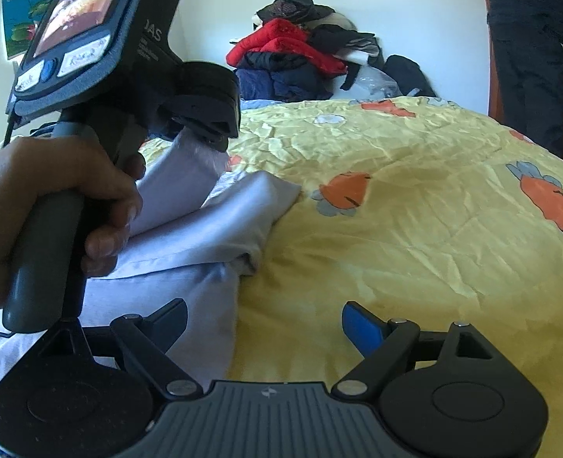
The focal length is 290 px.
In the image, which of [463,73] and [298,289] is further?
[463,73]

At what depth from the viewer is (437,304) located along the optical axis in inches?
6.18

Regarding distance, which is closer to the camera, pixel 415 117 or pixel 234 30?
pixel 415 117

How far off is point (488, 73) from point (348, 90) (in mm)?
1006

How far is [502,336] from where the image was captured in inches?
4.96

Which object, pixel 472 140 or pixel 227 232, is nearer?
pixel 227 232

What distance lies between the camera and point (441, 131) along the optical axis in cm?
42.2

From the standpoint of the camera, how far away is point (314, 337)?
15.3 cm

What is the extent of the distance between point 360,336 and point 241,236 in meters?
0.12

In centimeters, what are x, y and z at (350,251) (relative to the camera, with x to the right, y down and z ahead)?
(5.1, 1.7, 21.0)

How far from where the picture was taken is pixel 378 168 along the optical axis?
0.32m

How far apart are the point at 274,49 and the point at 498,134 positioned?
1.25 meters

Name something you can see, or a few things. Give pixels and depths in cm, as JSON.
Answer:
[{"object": "bedspread", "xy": [408, 228], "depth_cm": 22.4}]

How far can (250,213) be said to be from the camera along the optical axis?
230 mm

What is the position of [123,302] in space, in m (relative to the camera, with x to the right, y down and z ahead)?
(-0.115, 0.054, 0.185)

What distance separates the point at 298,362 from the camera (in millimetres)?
140

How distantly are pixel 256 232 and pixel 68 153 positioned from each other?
14.6cm

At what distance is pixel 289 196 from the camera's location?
0.27 meters
